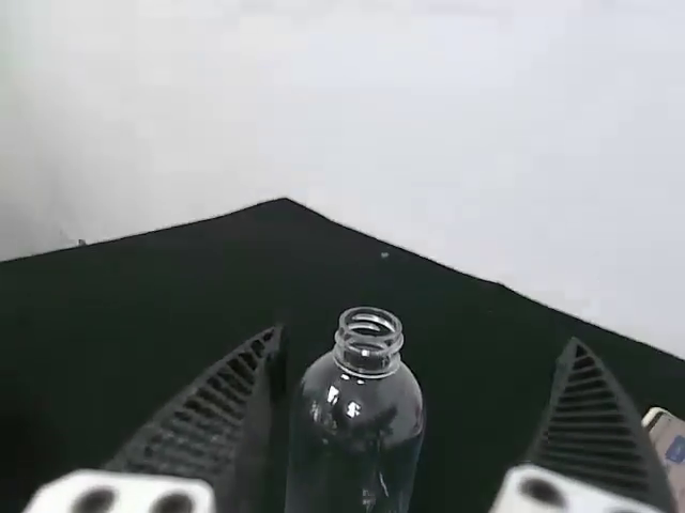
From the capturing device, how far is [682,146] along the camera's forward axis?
371mm

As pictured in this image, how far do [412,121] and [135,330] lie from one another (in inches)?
12.42

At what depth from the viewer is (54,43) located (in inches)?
32.10

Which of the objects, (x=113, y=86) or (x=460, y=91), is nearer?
(x=460, y=91)

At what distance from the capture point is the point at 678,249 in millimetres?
396

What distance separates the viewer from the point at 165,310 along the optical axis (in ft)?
1.207

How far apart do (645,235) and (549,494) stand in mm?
405

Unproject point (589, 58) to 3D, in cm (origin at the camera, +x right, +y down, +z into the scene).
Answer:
(19.9, -15.1, 38.5)

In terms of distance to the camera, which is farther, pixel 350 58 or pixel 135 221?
pixel 135 221

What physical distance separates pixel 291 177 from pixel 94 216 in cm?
54.3

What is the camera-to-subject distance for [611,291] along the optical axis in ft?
1.403

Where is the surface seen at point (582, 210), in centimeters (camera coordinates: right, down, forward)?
(21.3, -3.5, 42.3)

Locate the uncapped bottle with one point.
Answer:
(358, 418)

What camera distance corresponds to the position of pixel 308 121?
1.820ft

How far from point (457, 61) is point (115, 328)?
359 millimetres

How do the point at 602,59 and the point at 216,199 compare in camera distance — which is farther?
the point at 216,199

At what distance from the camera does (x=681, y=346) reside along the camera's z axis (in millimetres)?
410

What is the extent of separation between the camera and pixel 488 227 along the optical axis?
47.2 centimetres
